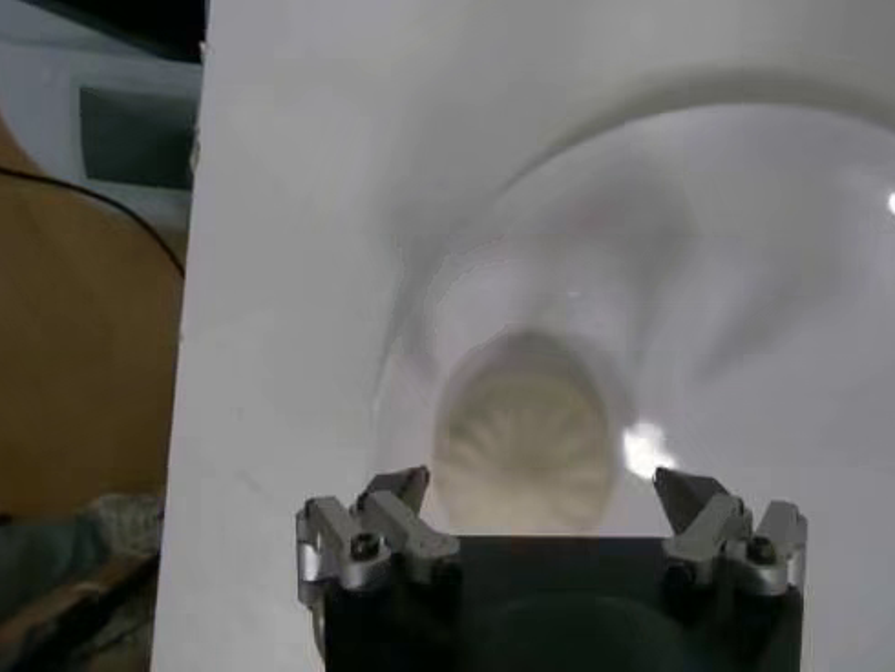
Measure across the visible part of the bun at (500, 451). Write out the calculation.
Real size ≈ 7.8 cm
Endpoints: (435, 451), (609, 451)
Size in the image = 609 - 435 = 174 px
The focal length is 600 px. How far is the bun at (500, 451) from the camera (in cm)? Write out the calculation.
Depth = focal length · real size / size in the image = 600 · 7.8 / 174 = 26.9 cm
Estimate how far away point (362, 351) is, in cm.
28.0
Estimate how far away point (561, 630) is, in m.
0.128
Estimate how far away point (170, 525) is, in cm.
29.6
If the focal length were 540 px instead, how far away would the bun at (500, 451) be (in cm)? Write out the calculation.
Depth = focal length · real size / size in the image = 540 · 7.8 / 174 = 24.2 cm
